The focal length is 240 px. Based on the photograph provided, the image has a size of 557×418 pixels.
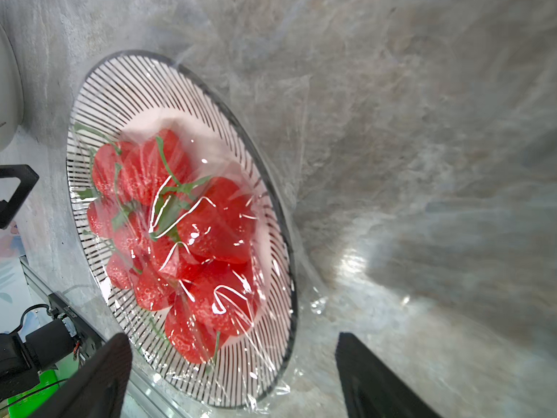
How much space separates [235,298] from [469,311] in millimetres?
104

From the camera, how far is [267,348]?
148 millimetres

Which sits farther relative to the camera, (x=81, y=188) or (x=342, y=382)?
(x=81, y=188)

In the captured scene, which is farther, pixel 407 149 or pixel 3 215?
pixel 3 215

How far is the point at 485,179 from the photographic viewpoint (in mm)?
99

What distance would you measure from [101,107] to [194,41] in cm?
9.8

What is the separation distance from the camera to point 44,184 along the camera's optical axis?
0.993 feet

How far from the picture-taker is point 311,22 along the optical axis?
0.108 m

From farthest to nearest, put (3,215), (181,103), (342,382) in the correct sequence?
(3,215) → (181,103) → (342,382)

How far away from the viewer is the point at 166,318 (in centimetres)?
16.9

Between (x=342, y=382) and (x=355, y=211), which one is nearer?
(x=342, y=382)

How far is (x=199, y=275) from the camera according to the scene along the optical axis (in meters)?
0.140

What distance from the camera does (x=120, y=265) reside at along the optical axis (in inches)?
7.18

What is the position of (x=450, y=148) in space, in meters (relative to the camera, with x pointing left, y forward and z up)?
(-0.061, 0.100, 0.021)

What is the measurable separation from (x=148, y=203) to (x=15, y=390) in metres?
0.417

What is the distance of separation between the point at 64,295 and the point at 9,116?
29.5 cm

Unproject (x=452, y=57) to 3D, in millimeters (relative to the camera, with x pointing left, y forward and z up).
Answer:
(-58, 94, 48)

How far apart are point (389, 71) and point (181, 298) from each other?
0.157 meters

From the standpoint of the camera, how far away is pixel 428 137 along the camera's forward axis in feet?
0.334

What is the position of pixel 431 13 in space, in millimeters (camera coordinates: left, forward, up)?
(-51, 93, 62)

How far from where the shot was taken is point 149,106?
0.153m

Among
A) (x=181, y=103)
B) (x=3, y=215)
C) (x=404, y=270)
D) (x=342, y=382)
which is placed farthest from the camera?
(x=3, y=215)

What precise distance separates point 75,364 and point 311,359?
1.577 ft
